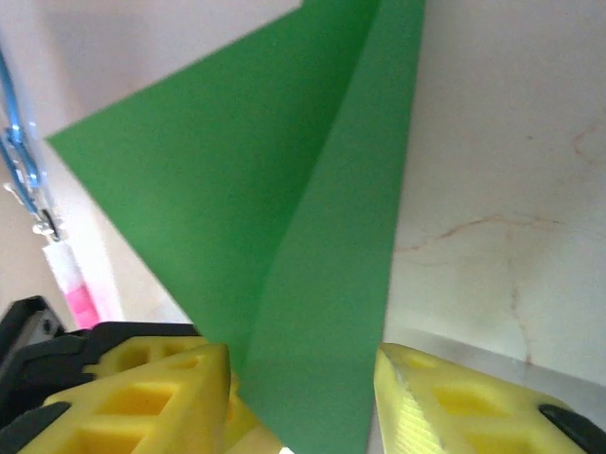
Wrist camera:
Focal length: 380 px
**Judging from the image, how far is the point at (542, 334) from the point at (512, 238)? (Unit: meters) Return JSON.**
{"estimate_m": 0.023}

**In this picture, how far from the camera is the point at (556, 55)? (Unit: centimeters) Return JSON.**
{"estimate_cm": 6.4}

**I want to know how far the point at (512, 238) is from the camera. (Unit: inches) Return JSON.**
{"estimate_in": 3.2}

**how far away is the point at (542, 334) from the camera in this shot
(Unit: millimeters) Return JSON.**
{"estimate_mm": 84}

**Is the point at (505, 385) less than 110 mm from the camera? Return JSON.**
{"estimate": true}

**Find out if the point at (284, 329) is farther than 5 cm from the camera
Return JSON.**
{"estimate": true}

